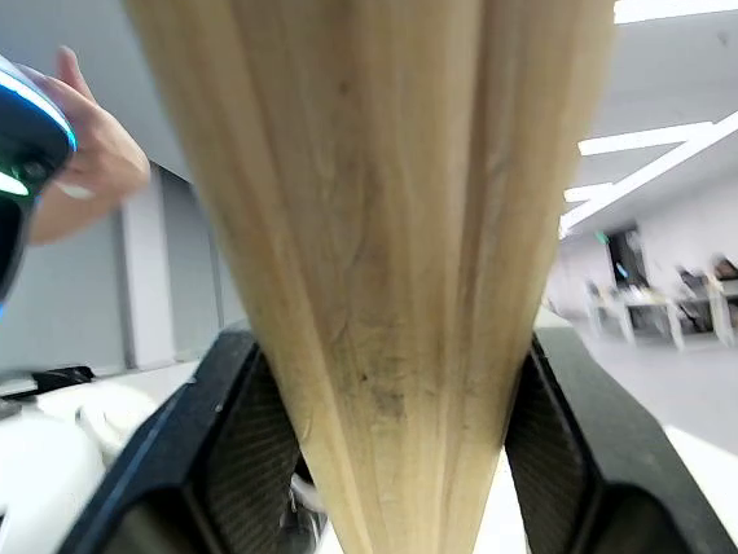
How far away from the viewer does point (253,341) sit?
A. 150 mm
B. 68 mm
B.
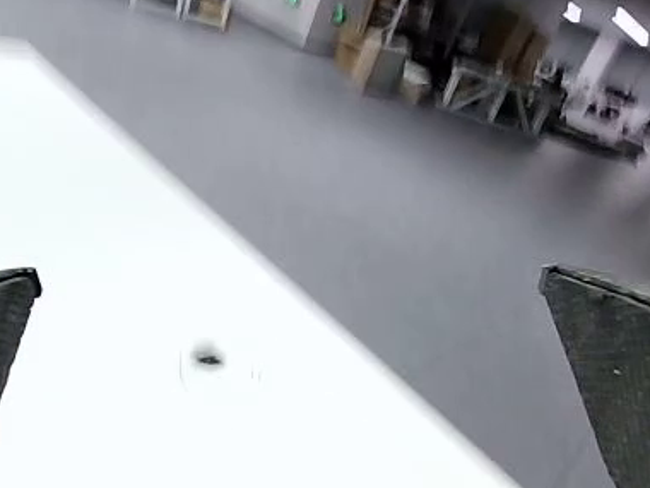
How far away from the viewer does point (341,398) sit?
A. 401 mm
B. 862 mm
A.
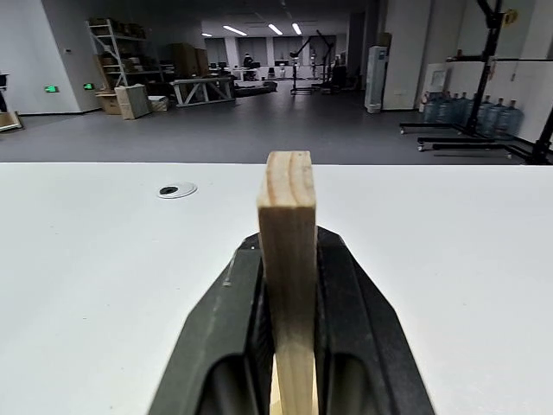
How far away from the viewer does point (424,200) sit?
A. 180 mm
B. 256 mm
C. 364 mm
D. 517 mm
C.
